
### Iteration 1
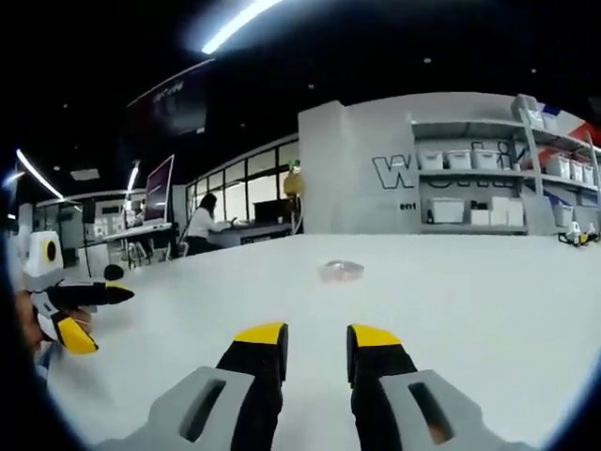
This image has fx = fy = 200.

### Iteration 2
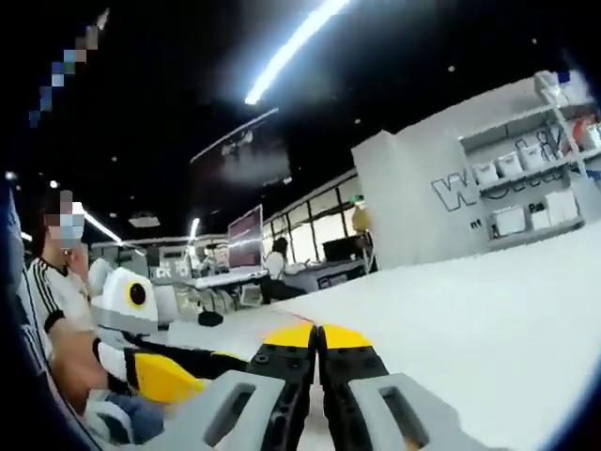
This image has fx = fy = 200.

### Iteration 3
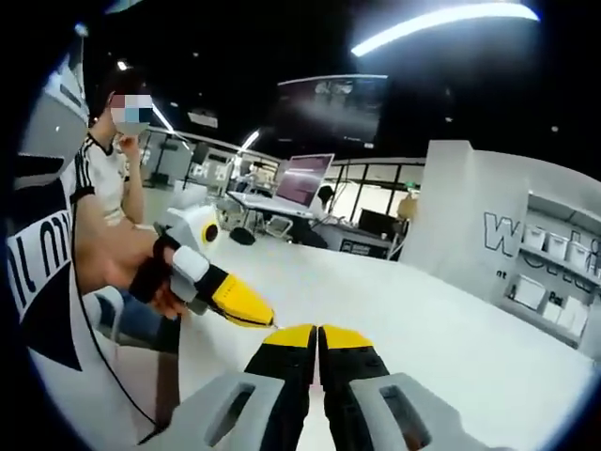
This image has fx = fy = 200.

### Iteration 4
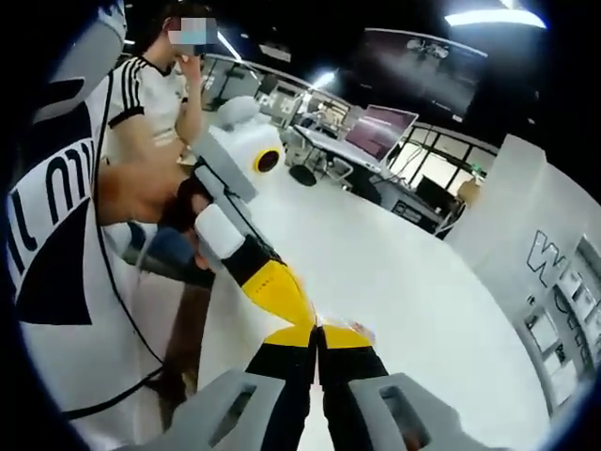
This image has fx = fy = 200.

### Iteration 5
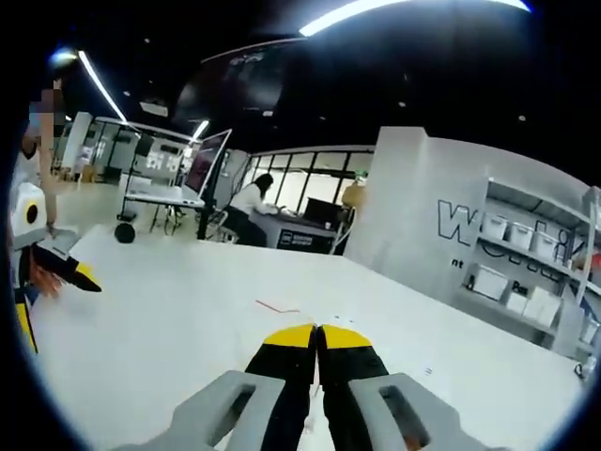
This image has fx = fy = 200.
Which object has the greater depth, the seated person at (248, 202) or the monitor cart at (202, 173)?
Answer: The seated person.
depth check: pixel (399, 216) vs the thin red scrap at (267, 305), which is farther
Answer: Pixel (399, 216).
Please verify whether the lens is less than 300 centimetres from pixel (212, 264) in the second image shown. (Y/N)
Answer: N.
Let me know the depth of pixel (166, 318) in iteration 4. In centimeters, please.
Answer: 23 centimetres.
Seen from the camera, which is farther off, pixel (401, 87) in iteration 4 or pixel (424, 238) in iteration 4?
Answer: Pixel (424, 238) in iteration 4.
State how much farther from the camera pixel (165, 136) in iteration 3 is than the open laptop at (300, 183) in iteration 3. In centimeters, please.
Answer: 317 centimetres.
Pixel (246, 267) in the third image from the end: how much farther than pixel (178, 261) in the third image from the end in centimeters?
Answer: 28 centimetres.
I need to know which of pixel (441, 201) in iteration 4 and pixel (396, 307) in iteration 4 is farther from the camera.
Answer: Pixel (441, 201) in iteration 4.
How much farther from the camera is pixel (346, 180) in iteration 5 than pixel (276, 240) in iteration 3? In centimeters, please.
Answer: 301 centimetres.
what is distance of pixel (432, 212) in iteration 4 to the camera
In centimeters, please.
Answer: 228 centimetres.
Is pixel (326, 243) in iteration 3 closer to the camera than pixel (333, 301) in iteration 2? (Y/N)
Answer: N.
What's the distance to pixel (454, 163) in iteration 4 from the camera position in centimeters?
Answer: 300 centimetres.
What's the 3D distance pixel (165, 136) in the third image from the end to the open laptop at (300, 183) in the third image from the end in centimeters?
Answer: 575 centimetres.
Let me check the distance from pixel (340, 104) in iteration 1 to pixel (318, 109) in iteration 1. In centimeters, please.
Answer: 36 centimetres.
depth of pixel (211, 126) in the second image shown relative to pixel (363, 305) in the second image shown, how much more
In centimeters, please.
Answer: 164 centimetres.
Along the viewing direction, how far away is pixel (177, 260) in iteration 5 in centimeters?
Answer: 40 centimetres.
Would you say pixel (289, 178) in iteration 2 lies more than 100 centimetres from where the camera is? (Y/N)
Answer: N.
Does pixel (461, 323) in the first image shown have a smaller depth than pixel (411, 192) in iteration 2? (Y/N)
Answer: Y.
